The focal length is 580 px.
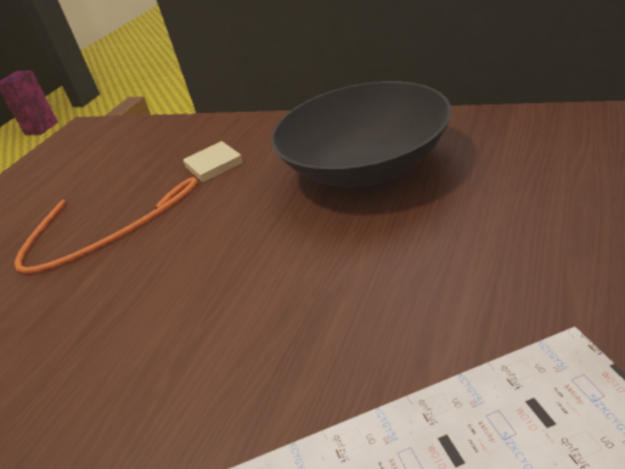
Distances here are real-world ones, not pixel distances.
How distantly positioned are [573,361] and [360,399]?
12.7 centimetres

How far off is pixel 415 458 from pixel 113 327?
0.906 ft

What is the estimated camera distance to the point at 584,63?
2.865 feet

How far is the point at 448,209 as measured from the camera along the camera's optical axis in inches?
19.96

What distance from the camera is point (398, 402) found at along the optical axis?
339 millimetres

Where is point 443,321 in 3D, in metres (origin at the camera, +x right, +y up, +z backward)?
(0.091, -0.061, -0.406)

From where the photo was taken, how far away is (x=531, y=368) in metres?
0.340

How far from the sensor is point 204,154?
0.667 m

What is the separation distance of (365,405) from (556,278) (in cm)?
16.8

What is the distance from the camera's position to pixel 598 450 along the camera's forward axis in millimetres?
294

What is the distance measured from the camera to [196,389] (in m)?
0.401

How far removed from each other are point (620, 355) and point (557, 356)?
1.79 inches

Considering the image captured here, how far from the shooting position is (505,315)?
39.9 centimetres

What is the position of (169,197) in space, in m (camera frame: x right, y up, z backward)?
(-0.154, 0.040, -0.616)

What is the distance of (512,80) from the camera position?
926 mm

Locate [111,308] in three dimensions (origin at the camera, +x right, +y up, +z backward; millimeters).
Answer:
(-174, -64, -492)
